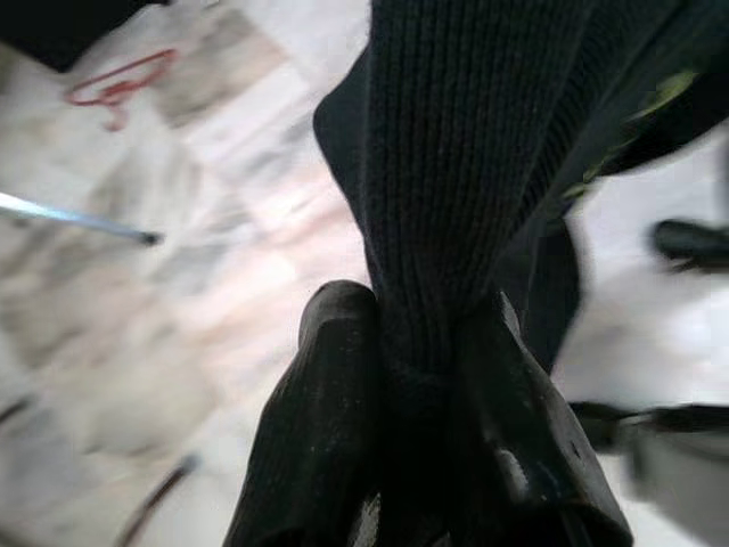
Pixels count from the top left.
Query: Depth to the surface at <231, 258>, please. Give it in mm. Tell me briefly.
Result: Approximately 893mm.
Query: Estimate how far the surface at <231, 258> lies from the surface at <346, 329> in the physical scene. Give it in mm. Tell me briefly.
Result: Approximately 869mm.
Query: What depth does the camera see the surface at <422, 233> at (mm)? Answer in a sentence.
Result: The depth is 62mm.
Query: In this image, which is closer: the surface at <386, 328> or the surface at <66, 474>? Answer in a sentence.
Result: The nearer one is the surface at <386, 328>.
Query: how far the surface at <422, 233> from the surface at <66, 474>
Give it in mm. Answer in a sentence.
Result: They're about 1092mm apart.
